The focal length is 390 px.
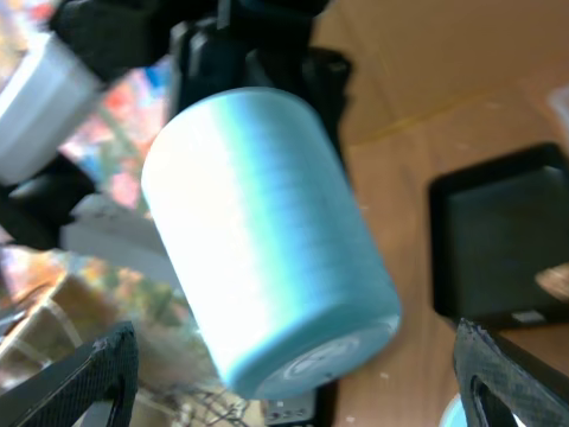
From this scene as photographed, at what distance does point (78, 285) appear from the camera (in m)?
1.37

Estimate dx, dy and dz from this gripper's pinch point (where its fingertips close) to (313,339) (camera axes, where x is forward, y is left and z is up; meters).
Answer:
(0.003, -0.004, 0.002)

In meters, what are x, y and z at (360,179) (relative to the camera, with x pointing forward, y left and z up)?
(0.805, -0.162, 0.071)

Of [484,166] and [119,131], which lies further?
[119,131]

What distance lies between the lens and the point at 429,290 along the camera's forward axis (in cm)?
45.8

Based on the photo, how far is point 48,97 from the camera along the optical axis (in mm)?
295

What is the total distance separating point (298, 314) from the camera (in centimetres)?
9.6

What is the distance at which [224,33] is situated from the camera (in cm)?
18.1

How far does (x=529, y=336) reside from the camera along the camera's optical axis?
384 millimetres

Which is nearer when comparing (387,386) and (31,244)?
(31,244)

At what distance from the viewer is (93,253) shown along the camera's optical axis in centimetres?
41.0

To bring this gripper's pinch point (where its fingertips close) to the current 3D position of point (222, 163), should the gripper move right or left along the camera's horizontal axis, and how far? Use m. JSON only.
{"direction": "left", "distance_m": 0.021}

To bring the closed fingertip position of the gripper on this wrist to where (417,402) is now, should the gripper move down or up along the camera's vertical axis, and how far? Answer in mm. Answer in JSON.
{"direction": "down", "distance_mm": 166}

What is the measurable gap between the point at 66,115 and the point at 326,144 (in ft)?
0.85

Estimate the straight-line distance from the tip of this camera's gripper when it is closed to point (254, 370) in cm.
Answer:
1.4

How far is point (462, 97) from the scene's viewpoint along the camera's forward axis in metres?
0.81

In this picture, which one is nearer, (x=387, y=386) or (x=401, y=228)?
(x=387, y=386)

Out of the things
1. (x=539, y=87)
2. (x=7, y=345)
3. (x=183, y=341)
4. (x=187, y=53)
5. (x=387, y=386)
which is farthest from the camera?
(x=183, y=341)

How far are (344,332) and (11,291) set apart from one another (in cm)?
159.7

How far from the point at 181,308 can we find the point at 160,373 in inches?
16.37

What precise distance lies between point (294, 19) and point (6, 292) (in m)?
1.54

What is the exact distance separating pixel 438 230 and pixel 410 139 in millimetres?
321

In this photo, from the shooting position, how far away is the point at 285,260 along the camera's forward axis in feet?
0.33

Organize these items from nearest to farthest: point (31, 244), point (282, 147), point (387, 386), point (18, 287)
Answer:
point (282, 147) < point (31, 244) < point (387, 386) < point (18, 287)

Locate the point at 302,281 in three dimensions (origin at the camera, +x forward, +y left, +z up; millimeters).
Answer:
(100, -5, -18)

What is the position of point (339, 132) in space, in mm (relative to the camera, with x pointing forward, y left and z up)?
(177, -26, 38)

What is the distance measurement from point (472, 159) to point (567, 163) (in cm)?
15.6
